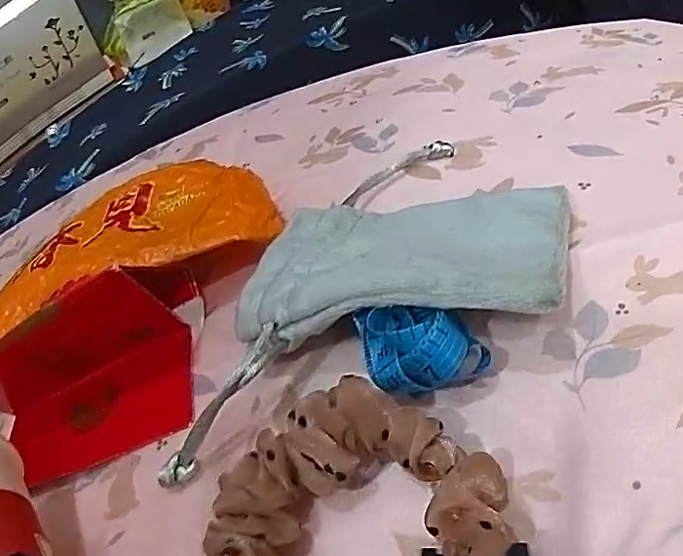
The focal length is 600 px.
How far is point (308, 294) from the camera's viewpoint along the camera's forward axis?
166 mm

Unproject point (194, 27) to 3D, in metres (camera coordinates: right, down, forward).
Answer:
(-0.218, -0.356, 0.786)

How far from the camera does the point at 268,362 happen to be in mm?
168

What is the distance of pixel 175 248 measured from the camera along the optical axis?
0.20 m

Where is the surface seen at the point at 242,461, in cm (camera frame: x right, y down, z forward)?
(-2.6, 4.5, 14.8)

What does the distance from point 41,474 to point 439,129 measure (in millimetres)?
209

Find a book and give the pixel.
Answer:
(16,38)

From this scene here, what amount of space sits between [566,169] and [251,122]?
188 millimetres

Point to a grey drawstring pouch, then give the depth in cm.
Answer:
[403,252], 17.1 cm

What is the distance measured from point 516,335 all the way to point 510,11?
1.905 ft

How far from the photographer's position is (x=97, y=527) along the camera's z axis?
165mm

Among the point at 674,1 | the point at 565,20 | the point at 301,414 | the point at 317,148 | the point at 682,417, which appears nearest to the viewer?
the point at 682,417

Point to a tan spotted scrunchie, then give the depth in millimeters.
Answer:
[317,468], 140 millimeters

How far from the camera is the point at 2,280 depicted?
13.50 inches

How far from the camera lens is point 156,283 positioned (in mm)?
210

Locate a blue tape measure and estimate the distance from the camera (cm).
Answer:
(419, 344), 14.4 cm

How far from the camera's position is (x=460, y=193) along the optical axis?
217 mm

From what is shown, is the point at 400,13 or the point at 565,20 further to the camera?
the point at 565,20

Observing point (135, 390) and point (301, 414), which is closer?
point (301, 414)

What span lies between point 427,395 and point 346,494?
0.03 meters

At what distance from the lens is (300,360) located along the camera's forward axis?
0.18 m
